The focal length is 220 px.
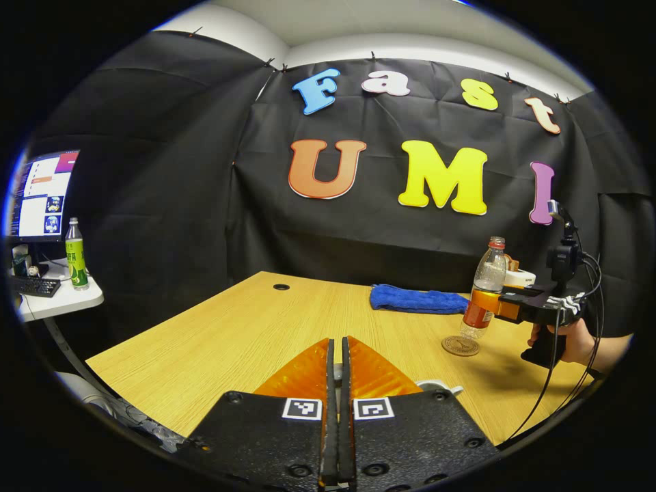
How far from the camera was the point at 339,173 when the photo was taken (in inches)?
31.61

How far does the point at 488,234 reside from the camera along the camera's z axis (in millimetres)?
634

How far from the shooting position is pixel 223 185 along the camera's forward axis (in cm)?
85.4

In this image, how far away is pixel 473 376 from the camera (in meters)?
0.24

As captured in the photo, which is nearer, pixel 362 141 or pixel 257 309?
pixel 257 309

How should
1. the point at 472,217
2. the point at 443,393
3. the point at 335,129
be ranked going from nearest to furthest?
the point at 443,393 < the point at 472,217 < the point at 335,129

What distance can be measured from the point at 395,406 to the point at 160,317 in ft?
3.16

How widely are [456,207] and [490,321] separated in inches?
17.96

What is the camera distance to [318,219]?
0.81 m

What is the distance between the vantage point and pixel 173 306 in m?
0.71

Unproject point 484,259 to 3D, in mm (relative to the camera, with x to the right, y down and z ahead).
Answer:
(280, 26, 320)

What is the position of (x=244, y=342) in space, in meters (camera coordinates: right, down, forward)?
(-0.154, 0.196, 0.338)

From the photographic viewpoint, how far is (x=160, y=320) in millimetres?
653

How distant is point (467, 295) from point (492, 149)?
66.4 centimetres

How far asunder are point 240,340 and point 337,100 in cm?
108.8

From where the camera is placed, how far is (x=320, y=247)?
816 mm

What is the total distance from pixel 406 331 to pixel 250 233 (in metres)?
0.75

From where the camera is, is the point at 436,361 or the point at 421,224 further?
the point at 421,224

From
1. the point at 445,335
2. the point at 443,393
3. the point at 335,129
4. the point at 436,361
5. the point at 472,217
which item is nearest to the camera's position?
the point at 443,393

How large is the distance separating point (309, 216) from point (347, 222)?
149 mm

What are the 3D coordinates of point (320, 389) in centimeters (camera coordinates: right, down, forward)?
(-0.5, 7.7, 8.2)

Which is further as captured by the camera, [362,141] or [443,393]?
[362,141]

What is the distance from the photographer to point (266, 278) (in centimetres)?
75.8
